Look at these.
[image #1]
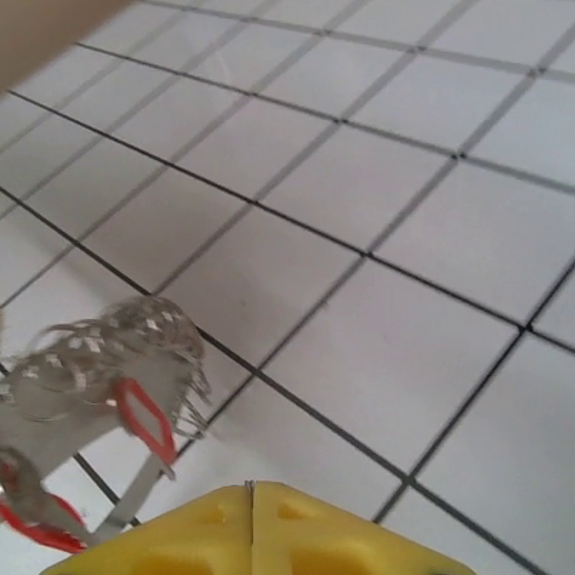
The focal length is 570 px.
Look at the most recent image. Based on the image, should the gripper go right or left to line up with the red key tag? Left
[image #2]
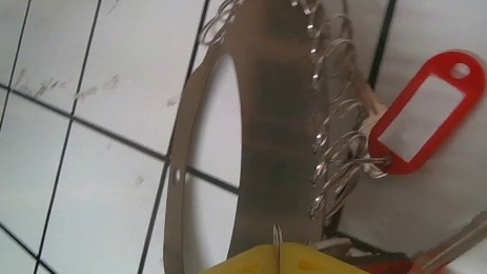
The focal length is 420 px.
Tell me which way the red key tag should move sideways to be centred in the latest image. Left
